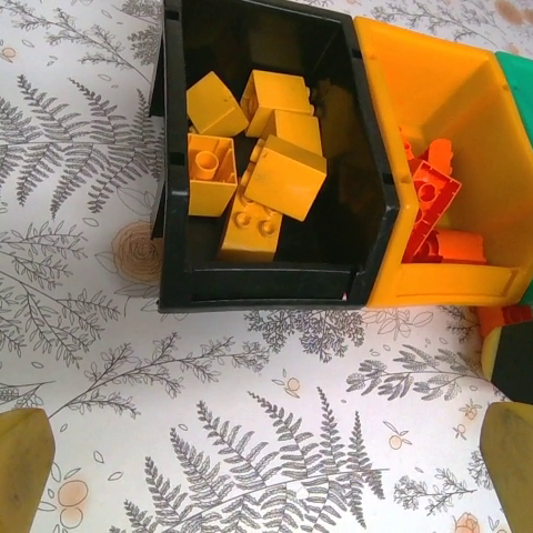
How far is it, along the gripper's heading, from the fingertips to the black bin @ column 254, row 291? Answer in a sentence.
The black bin @ column 254, row 291 lies ahead of the gripper tips, along the gripper axis, by 0.13 m.
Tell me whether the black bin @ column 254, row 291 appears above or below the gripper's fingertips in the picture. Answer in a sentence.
The black bin @ column 254, row 291 appears above the gripper's fingertips in the picture.
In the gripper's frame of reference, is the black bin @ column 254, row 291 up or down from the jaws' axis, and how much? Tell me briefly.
Move 0.04 m down.
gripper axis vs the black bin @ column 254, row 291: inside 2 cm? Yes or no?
no
